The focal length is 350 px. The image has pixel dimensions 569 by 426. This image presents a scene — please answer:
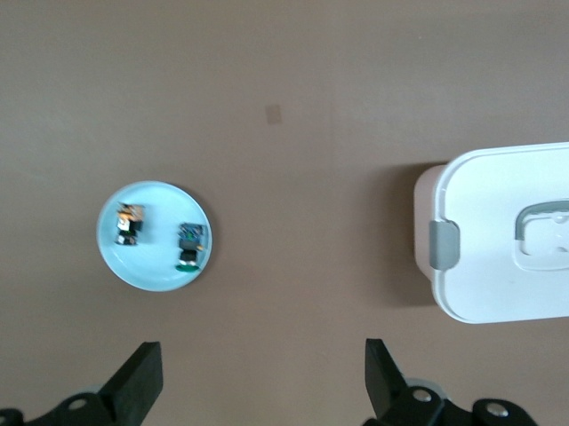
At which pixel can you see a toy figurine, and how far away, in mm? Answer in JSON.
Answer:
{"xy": [189, 247], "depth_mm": 561}

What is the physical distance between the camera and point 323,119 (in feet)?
1.851

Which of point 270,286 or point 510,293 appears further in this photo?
point 270,286

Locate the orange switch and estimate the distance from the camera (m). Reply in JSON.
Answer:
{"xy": [130, 223], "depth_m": 0.544}

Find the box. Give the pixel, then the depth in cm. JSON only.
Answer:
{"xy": [479, 275], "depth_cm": 45.3}

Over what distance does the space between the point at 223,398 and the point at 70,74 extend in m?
0.615

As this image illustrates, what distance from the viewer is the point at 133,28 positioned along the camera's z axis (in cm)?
53.1

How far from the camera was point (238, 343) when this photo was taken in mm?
622

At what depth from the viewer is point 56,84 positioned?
0.540m

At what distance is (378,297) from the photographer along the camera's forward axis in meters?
0.619

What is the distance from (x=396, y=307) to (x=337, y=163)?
282 mm

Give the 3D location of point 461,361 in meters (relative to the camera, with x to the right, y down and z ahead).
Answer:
(0.330, 0.274, 0.646)

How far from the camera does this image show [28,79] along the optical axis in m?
0.537

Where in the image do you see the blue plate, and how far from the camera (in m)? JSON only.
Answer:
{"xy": [156, 270], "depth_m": 0.591}

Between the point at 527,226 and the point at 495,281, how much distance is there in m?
0.082

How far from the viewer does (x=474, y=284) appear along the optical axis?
1.493 feet

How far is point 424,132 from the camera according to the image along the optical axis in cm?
57.4

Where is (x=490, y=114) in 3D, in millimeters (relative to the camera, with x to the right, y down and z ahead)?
(340, -173, 573)

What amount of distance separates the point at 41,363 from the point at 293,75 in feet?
2.200

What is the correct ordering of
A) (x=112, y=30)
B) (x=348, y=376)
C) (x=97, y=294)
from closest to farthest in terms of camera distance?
(x=112, y=30), (x=97, y=294), (x=348, y=376)

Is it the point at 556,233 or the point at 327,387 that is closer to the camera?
the point at 556,233
